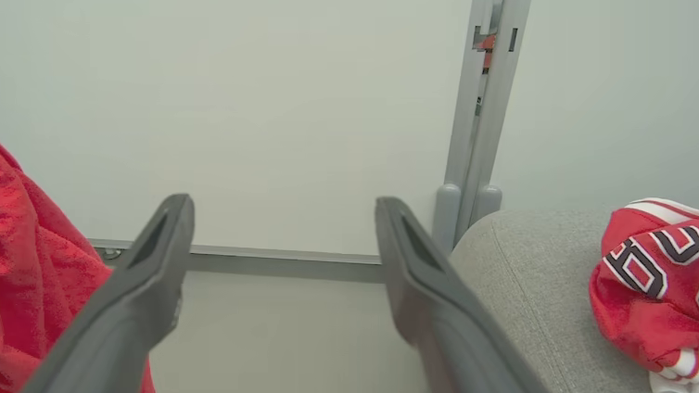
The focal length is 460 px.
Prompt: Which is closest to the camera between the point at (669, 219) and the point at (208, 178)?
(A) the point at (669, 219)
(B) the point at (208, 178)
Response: A

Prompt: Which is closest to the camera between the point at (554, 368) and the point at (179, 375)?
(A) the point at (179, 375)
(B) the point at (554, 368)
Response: B

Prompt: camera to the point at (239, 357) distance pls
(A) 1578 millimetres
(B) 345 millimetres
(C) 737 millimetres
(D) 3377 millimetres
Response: C

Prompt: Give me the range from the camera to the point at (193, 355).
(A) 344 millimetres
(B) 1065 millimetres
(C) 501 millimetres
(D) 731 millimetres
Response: D

